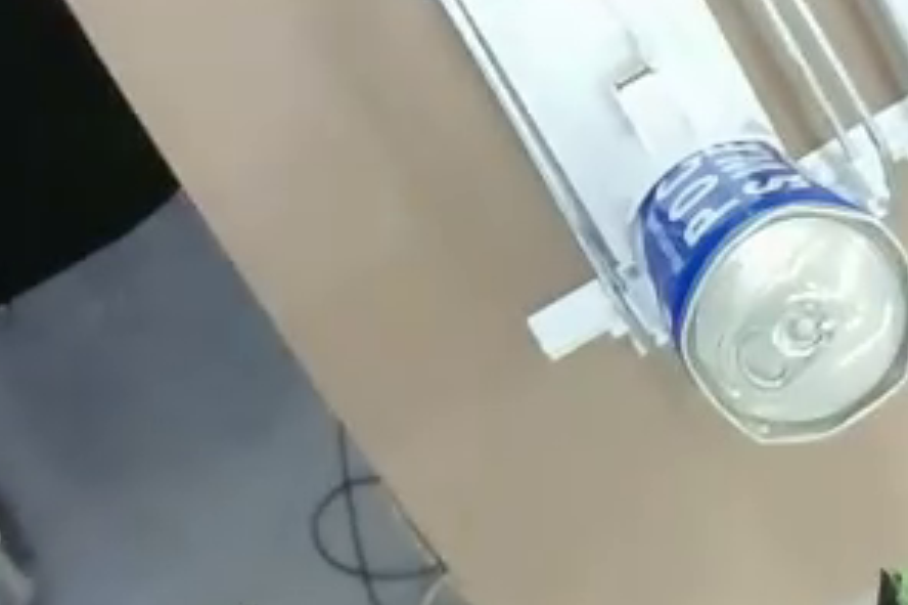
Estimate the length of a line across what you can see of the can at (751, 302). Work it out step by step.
True size ≈ 4.7 cm
Edges: (683, 354), (869, 214)
Apparent size = sqrt((869 - 683)^2 + (354 - 214)^2) = 233 px
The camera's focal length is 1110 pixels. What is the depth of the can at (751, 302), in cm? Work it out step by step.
Depth = focal length * true size / apparent size = 1110 * 4.7 / 233 = 22.4 cm
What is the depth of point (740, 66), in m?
0.339
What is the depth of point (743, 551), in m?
0.402
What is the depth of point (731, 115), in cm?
34.2
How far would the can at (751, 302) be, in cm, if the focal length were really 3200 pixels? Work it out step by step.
Depth = focal length * true size / apparent size = 3200 * 4.7 / 233 = 64.5 cm
